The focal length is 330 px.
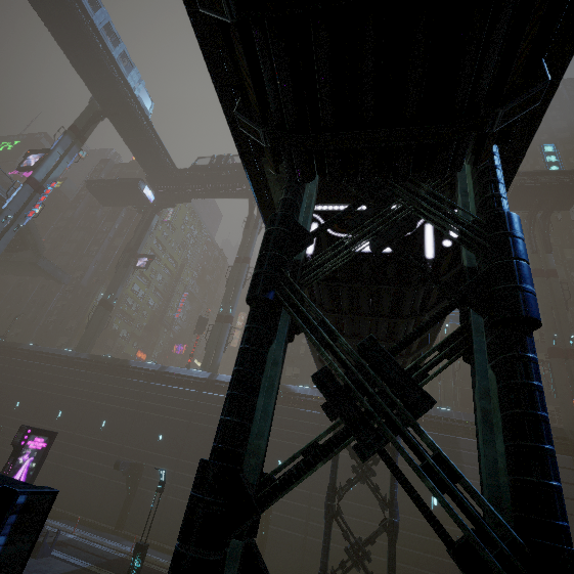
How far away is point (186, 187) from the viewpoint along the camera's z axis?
1926 inches

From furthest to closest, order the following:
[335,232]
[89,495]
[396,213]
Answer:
[89,495], [335,232], [396,213]

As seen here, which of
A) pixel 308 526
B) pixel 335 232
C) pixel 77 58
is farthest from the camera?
pixel 77 58

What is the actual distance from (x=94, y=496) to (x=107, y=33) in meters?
50.1

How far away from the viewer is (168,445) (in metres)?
29.8

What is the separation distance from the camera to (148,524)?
87.9ft

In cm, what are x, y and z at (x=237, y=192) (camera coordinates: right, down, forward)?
(-745, -1417, 4881)

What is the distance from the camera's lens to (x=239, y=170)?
45.7 metres

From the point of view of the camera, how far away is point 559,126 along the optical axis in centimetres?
5614

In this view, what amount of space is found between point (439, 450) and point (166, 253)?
7847 cm

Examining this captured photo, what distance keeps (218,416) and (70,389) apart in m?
17.6

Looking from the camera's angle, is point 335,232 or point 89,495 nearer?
point 335,232

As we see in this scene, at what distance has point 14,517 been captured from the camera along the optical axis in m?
3.02

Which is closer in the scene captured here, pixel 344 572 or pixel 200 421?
pixel 344 572

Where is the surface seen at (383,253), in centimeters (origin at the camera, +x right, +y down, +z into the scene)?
(167, -60, 578)

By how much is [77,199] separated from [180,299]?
31264 millimetres

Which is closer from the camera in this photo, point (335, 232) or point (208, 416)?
point (335, 232)

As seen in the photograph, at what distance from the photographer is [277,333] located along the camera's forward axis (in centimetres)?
404

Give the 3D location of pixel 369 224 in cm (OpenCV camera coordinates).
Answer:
(134, -103, 540)

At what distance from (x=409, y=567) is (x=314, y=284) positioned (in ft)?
84.6

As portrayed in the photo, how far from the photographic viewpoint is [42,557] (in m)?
17.7

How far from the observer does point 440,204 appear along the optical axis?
13.2 feet

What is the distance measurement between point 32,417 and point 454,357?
4364 centimetres
